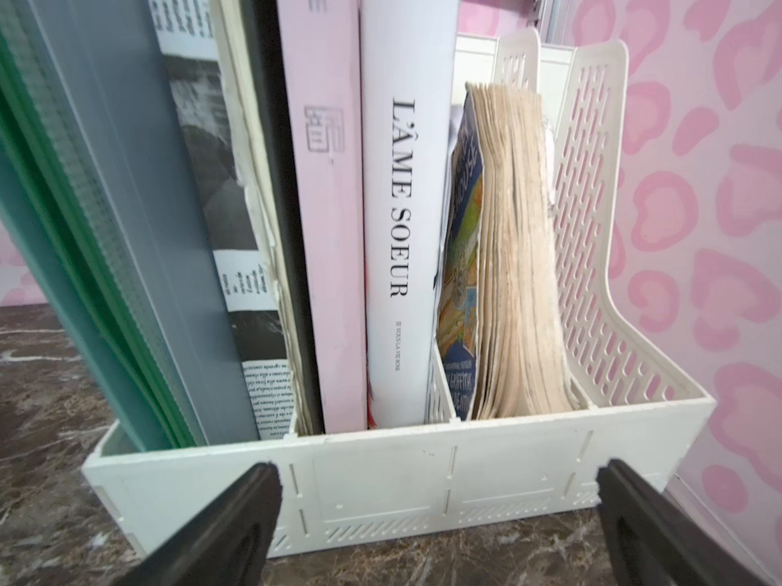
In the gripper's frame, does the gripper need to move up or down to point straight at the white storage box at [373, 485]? Down.
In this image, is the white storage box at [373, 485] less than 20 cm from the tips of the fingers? Yes.
